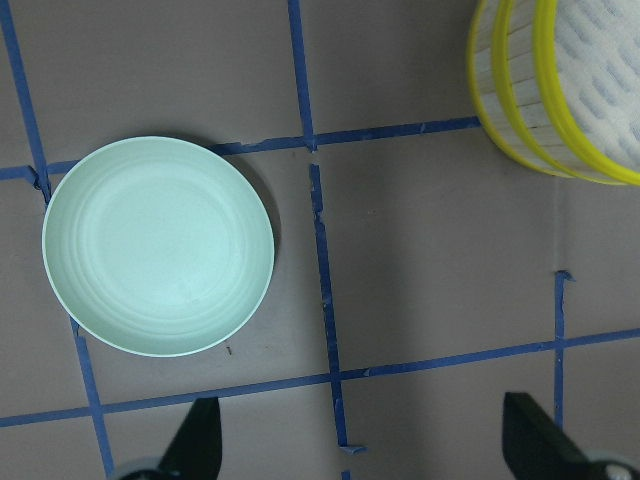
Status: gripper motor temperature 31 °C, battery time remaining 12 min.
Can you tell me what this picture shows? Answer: A pale mint-coloured plate sits on a grey surface marked with lines of blue tape, with a yellow-rimmed white container at the upper right and dark gripper fingers at the bottom edge.
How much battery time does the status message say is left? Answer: The status message says 12 minutes of battery time remain.
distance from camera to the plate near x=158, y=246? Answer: Approximately 0.436 meters.
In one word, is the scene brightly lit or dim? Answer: Dim
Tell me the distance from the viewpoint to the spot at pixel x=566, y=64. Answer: The camera is 0.352 meters from the spot at pixel x=566, y=64.
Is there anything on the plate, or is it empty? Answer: It is empty.
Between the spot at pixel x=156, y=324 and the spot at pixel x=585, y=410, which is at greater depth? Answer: That would be the spot at pixel x=585, y=410.
